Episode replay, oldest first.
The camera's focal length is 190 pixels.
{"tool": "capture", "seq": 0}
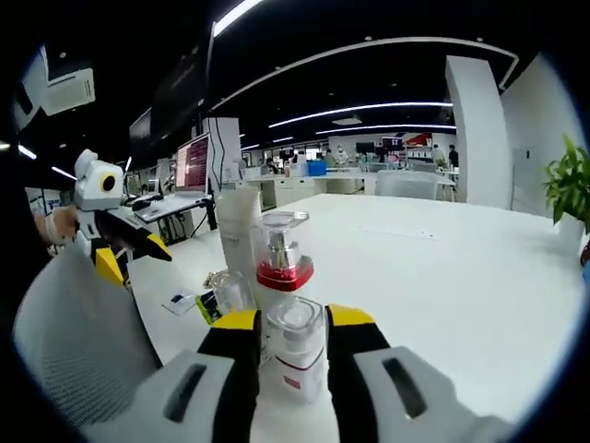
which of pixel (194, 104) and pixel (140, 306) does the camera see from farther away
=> Pixel (194, 104) is further away.
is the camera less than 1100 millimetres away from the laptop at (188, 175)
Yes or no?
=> yes
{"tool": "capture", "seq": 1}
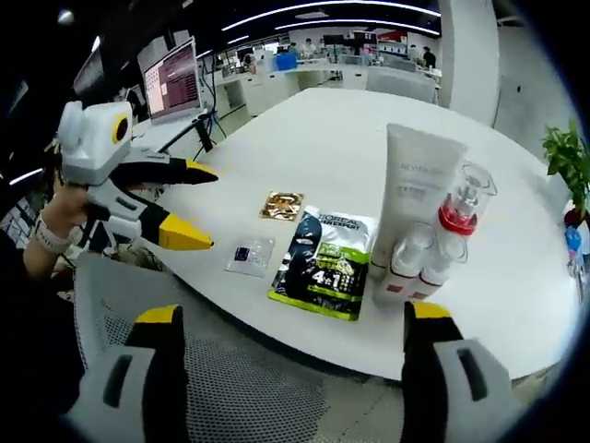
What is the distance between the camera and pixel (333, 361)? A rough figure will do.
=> Around 169 millimetres.
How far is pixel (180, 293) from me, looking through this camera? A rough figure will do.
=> About 249 millimetres from the camera.
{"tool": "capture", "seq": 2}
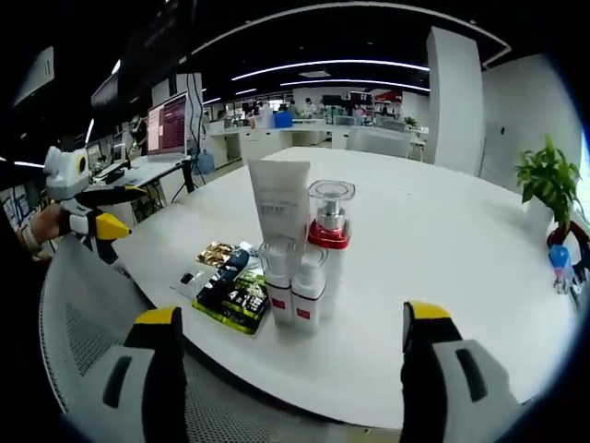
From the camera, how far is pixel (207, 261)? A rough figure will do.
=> Depth: 329 millimetres.
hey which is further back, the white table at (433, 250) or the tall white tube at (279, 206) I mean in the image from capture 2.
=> The more distant is the white table.
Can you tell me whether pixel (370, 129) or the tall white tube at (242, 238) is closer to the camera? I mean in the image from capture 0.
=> The tall white tube at (242, 238).
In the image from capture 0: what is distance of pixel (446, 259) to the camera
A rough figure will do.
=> Around 316 millimetres.
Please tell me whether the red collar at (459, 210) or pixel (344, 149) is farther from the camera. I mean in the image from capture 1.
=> Looks like pixel (344, 149).
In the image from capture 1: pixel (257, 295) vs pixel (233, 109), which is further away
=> pixel (233, 109)
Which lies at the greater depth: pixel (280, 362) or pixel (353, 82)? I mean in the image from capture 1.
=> It would be pixel (353, 82).
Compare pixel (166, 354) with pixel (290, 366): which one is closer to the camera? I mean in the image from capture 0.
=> pixel (290, 366)
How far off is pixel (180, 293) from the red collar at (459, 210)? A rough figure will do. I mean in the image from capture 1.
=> Somewhere around 354 millimetres.
